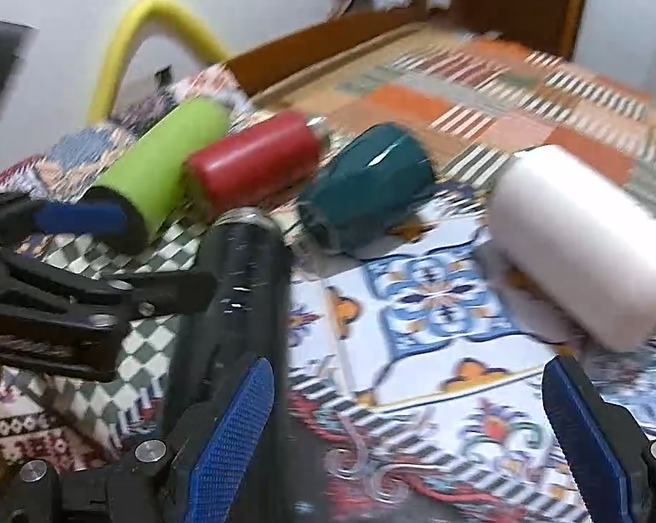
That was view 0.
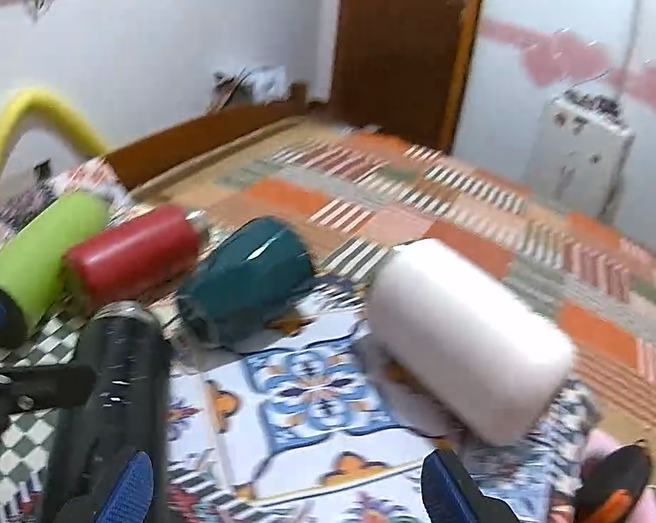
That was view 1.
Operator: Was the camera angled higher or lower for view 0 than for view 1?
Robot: lower
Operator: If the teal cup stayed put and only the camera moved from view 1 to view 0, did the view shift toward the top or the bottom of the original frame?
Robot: the bottom
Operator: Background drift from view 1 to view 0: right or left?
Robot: right
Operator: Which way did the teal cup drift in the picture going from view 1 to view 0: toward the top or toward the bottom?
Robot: toward the top
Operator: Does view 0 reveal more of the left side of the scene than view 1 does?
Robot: yes
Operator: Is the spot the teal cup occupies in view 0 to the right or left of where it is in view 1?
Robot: right
